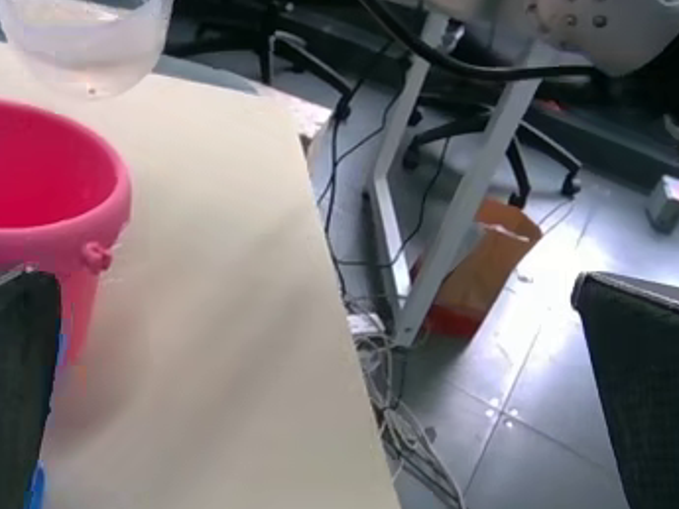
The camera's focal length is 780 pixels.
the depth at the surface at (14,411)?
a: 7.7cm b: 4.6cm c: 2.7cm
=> a
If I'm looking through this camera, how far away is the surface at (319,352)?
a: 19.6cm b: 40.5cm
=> b
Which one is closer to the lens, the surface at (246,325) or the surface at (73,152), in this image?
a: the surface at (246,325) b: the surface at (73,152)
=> b
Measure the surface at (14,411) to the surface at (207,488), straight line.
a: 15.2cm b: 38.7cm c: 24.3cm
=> c
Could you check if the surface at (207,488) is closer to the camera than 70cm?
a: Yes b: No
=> a
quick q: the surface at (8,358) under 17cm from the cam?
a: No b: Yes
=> b
